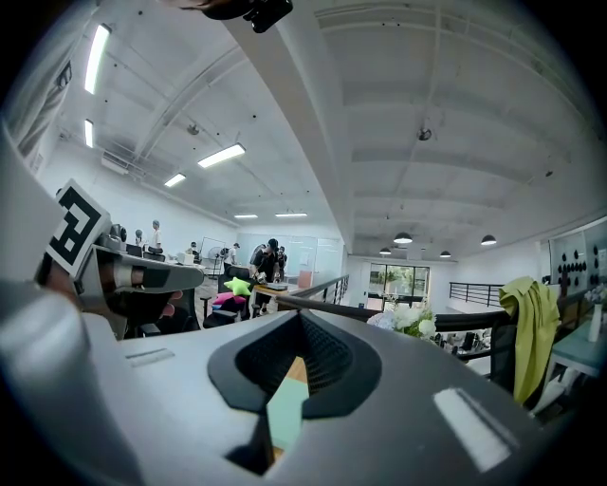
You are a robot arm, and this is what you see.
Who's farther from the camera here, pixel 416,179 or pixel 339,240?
pixel 339,240

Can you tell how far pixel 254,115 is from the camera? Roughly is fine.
about 2.0 meters

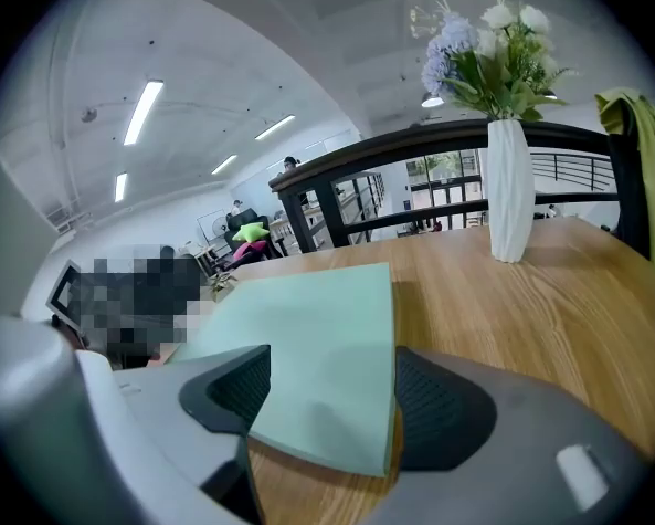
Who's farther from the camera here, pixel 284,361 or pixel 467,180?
pixel 467,180

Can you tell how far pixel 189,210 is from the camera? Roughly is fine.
about 4.5 meters

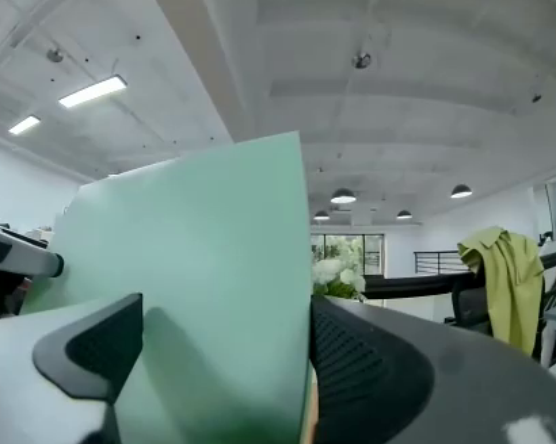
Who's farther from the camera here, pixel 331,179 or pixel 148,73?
pixel 331,179

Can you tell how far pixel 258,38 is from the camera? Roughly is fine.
about 2.0 meters

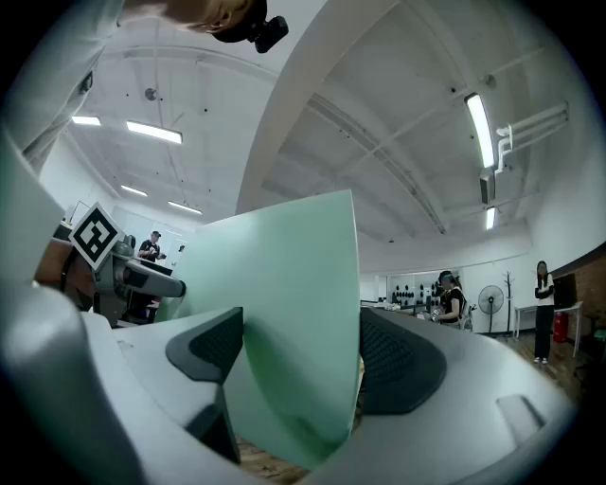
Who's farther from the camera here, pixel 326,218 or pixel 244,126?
pixel 244,126

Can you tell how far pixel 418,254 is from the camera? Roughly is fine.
about 4.8 meters

